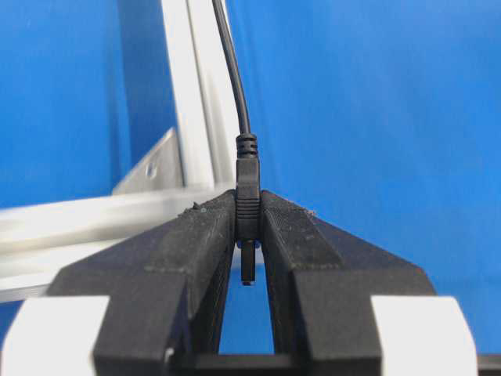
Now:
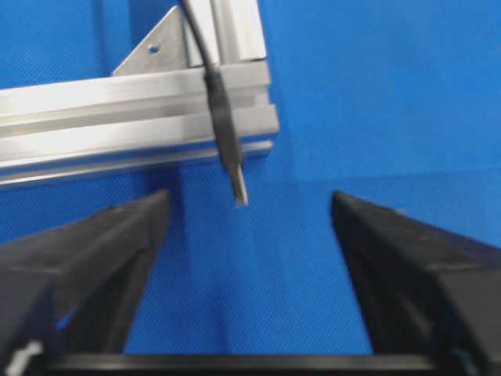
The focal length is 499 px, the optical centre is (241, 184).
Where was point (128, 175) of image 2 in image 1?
hidden
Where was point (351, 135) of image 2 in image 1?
hidden
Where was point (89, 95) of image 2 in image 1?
[89, 214]
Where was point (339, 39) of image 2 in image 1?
[326, 156]
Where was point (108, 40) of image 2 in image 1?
[110, 155]
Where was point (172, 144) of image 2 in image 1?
hidden
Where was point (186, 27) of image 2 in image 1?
[183, 150]
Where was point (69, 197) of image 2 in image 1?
hidden
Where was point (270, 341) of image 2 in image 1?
out of view
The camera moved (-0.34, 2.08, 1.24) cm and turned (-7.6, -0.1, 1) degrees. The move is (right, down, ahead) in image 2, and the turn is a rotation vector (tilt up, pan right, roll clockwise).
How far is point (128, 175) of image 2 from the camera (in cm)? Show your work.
Match in image 1: hidden, so can't triangulate
Depth by eye ~ 21.0 cm
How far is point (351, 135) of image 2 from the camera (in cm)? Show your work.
Match in image 1: hidden, so can't triangulate
Depth by eye ~ 22.4 cm
